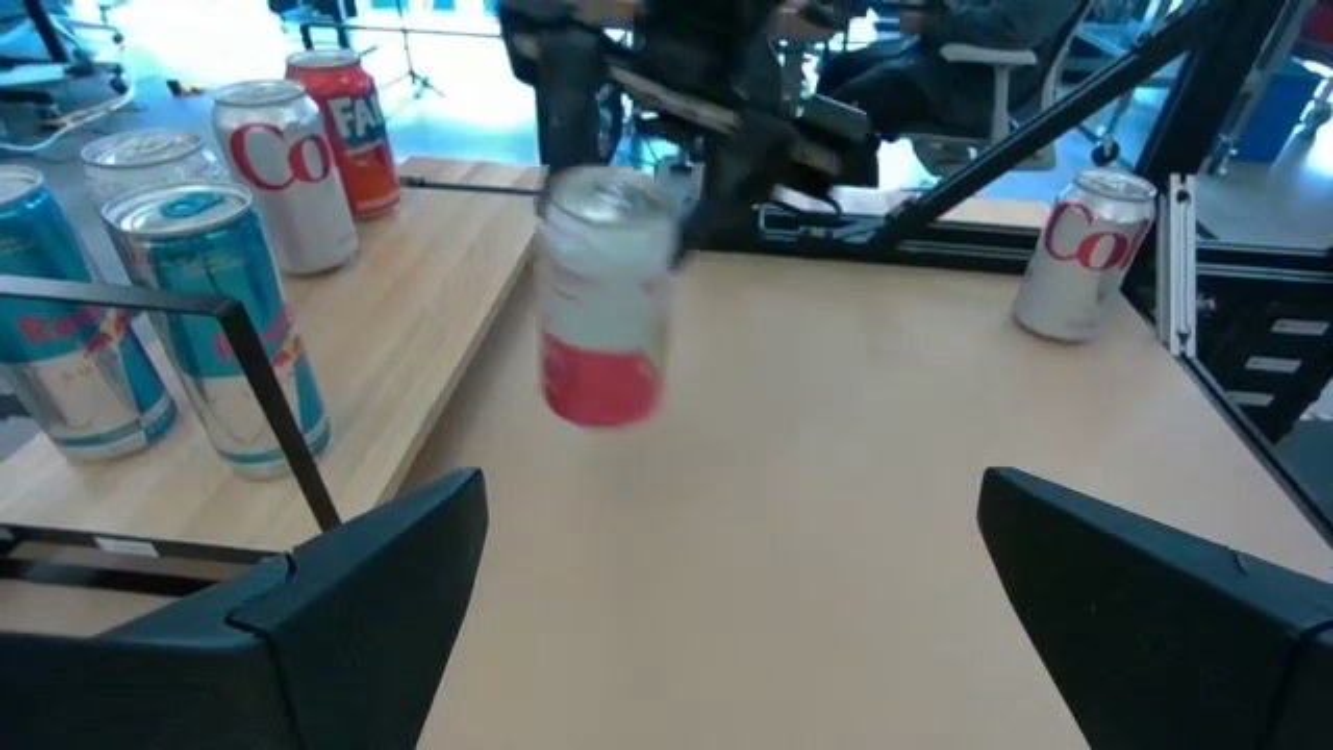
Operator: Can I get the width of the silver can at (1104, 211)?
Options: 23.5 cm | 44.7 cm | 6.5 cm | 12.4 cm
Robot: 6.5 cm
Operator: closest to cam between the blue can at (76, 367) and the pink raspberry can at (609, 232)?
Options: the blue can | the pink raspberry can
Robot: the pink raspberry can
Operator: Checking: how far is the silver can at (1104, 211) from my camera right now?
Options: 27.4 cm | 46.8 cm
Robot: 46.8 cm
